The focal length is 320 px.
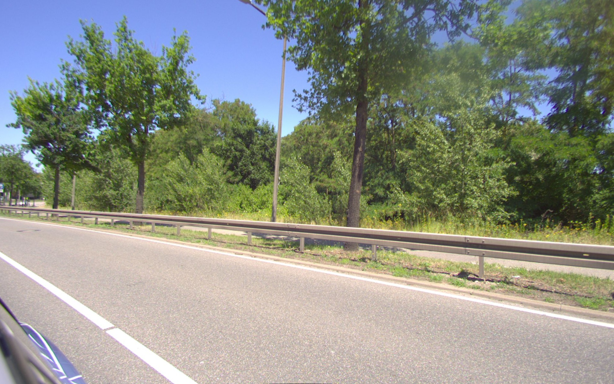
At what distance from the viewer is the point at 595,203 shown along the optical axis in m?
16.6

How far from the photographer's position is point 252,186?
32.4m

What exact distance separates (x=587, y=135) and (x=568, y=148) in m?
1.68

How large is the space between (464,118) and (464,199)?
10.9ft

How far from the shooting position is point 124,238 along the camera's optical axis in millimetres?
11355

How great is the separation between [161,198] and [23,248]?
73.0ft

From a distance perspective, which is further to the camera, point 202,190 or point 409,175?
point 202,190

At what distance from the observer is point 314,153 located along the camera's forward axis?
25949 millimetres

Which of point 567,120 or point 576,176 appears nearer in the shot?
point 576,176

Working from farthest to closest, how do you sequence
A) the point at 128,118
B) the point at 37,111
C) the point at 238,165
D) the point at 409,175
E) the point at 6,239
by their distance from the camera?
the point at 238,165, the point at 37,111, the point at 409,175, the point at 128,118, the point at 6,239

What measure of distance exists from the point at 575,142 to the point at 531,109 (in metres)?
9.06

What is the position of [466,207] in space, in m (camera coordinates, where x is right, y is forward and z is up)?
(7.34, 14.24, -0.71)

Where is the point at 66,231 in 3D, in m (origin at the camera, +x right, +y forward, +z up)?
(-10.71, 14.50, -1.77)

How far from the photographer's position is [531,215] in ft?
53.3

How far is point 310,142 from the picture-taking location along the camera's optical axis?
87.2ft

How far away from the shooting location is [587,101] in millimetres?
16360

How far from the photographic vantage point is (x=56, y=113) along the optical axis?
2227 cm

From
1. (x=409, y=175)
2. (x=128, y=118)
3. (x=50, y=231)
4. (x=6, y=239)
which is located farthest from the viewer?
(x=409, y=175)

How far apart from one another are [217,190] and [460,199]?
16.2 meters

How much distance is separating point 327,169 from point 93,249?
906 inches

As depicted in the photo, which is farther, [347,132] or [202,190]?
[202,190]

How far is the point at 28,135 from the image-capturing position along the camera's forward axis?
2153 centimetres

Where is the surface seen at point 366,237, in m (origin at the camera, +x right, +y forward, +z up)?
(1.30, 6.51, -0.92)
